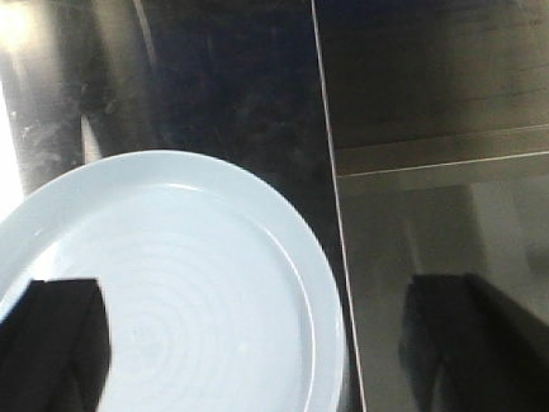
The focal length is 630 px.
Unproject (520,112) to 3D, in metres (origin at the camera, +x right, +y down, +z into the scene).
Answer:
(0.290, -0.112, 0.762)

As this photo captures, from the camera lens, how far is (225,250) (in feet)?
0.960

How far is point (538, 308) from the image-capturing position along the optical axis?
1.049 metres

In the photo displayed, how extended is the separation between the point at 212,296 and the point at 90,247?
67 millimetres

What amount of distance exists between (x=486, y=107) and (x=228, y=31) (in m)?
0.501

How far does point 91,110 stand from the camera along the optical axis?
0.348m

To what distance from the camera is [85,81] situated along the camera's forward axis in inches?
14.12

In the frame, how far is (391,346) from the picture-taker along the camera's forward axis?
3.488 ft

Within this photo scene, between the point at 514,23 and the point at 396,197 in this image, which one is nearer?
the point at 514,23

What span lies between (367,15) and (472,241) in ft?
1.490

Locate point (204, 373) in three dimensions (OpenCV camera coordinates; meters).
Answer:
(-0.029, 0.070, 0.271)

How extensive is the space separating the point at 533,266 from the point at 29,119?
3.049 ft

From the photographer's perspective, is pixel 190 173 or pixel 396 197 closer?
pixel 190 173

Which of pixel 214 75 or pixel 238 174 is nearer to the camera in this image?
pixel 238 174

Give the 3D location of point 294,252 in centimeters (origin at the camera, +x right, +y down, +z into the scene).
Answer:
(0.9, 2.0, 27.9)

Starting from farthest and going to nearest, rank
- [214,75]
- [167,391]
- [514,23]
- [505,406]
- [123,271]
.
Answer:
[514,23], [214,75], [123,271], [167,391], [505,406]

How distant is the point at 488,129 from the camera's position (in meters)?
0.758

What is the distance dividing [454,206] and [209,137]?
90.3 cm

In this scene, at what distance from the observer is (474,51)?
82.1 centimetres

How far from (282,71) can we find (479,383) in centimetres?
27.1

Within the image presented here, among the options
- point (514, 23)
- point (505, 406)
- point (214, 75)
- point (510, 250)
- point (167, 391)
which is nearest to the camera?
point (505, 406)

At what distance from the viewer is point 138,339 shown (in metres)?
0.281

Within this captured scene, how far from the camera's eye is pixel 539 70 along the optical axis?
0.791m
